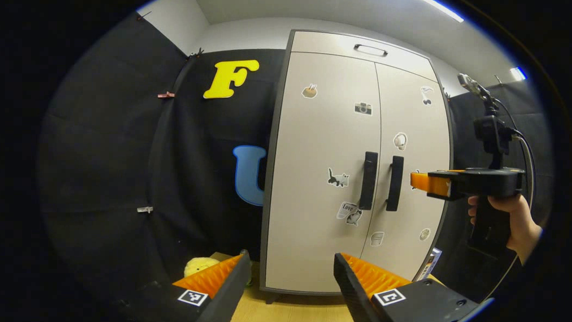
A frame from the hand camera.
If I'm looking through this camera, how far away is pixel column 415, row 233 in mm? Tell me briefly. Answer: The camera is separated from pixel column 415, row 233 by 346 millimetres.
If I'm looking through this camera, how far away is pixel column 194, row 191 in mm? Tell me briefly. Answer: The camera is separated from pixel column 194, row 191 by 785 millimetres.
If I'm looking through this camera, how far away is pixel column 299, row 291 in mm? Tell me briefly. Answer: The camera is separated from pixel column 299, row 291 by 382 millimetres.
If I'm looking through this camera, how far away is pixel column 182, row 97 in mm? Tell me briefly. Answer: The camera is separated from pixel column 182, row 97 by 798 millimetres.
